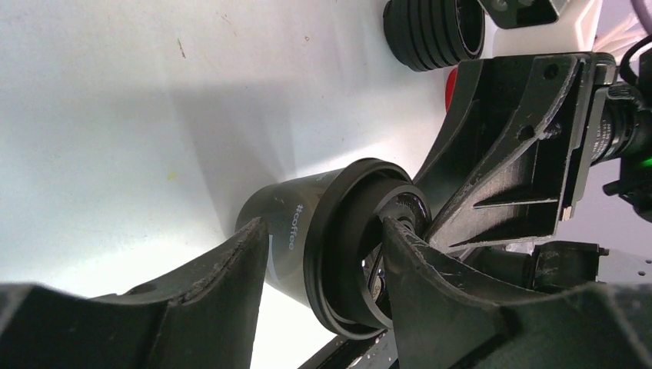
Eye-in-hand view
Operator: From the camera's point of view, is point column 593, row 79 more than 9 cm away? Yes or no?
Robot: Yes
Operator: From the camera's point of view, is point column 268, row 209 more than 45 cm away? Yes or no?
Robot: No
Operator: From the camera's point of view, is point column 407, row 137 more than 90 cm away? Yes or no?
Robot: No
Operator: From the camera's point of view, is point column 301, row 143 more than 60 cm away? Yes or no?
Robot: No
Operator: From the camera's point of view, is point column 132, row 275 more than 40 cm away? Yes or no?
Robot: No
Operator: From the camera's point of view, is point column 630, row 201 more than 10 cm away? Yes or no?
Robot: Yes
